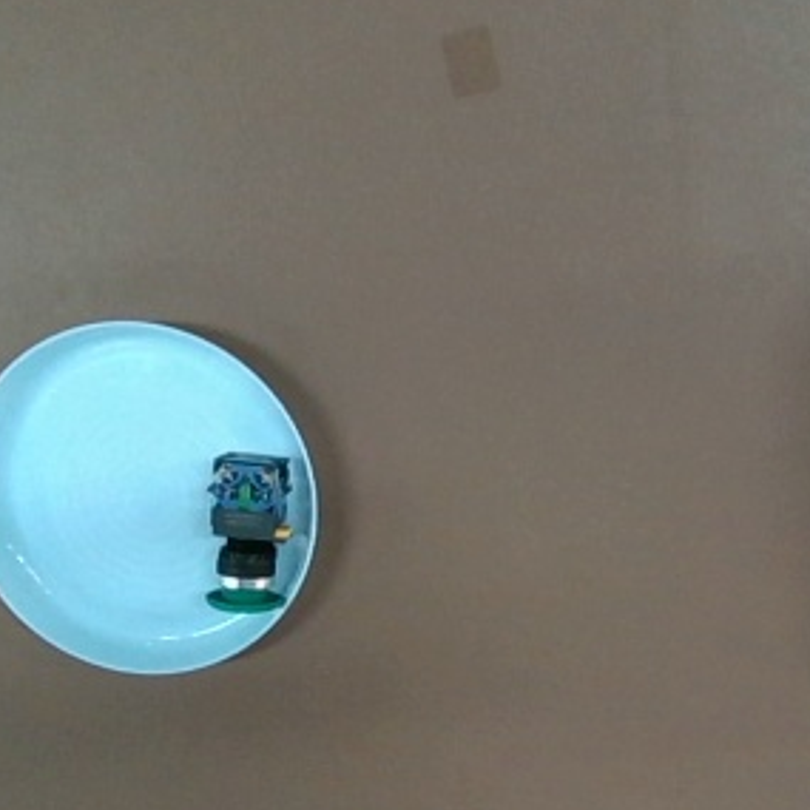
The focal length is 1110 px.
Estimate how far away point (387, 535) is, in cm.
57.9
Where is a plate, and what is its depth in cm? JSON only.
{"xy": [98, 433], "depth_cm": 57.1}
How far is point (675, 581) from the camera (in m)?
0.578
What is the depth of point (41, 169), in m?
0.545
